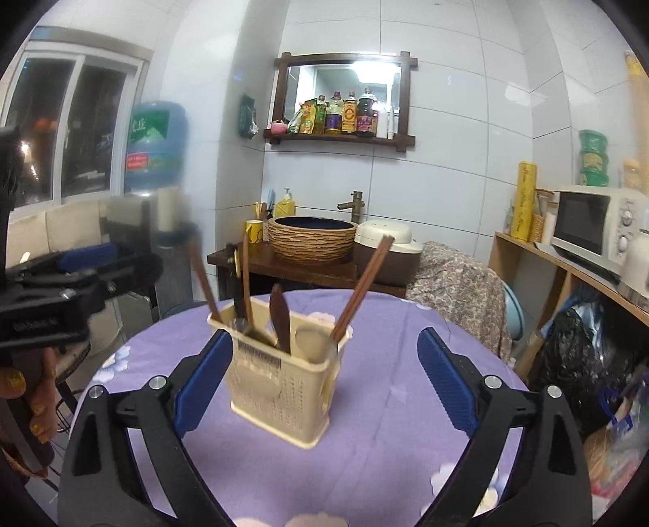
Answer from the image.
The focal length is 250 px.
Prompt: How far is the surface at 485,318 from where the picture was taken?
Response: 737mm

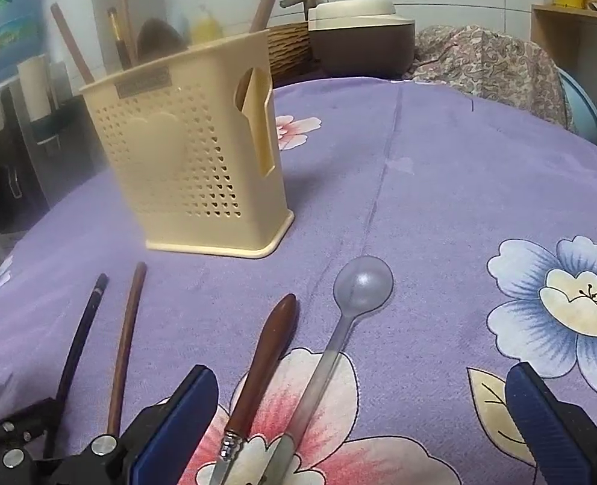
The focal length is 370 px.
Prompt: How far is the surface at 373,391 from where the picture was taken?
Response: 171mm

